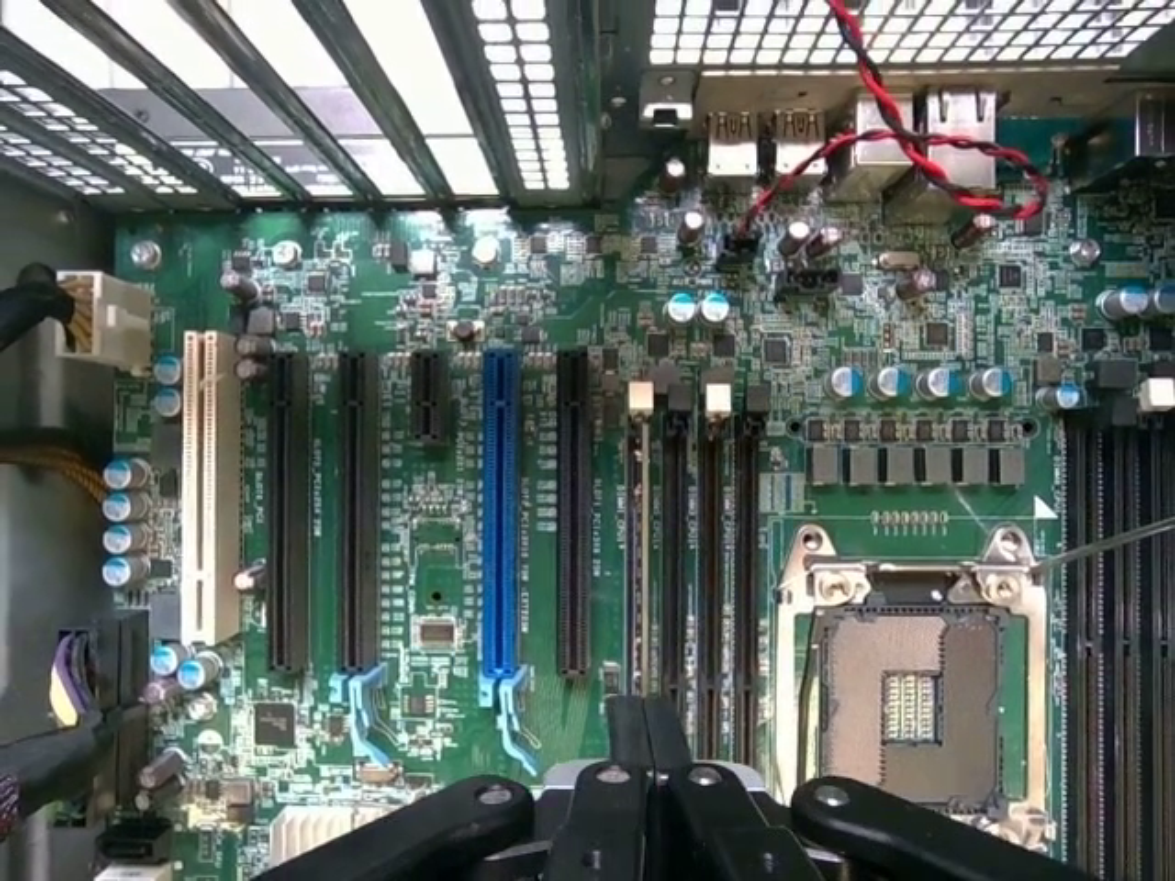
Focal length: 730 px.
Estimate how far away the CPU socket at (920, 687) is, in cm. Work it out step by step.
Physical size ~ 7.7 cm
Edge pixels: (775, 687), (1045, 687)
Apparent size = 1045 - 775 = 270 px
Distance = focal length * physical size / apparent size = 730 * 7.7 / 270 = 20.8 cm
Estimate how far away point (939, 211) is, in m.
0.196
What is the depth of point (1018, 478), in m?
0.199
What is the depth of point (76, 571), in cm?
20.2
